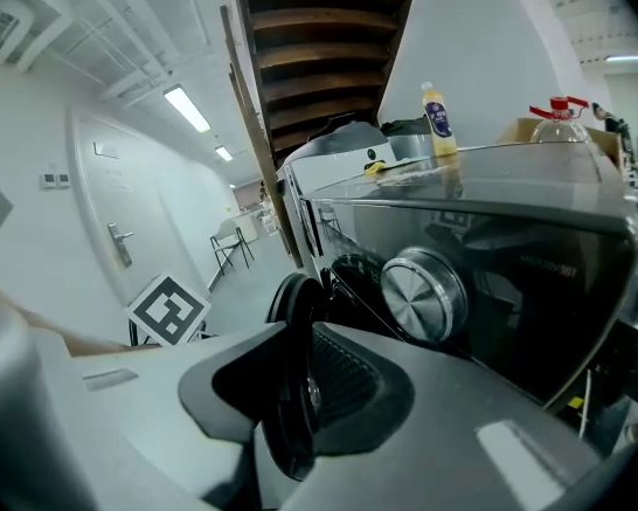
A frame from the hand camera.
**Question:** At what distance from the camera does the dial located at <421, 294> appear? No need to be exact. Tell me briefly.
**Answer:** The depth is 10 centimeters.

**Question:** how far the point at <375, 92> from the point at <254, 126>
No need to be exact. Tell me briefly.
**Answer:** About 124 centimeters, straight-line.

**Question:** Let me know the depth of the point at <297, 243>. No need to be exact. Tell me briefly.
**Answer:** Its depth is about 123 centimeters.

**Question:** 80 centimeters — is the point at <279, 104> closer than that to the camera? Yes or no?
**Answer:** No

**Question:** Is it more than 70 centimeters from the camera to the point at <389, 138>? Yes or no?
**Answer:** Yes

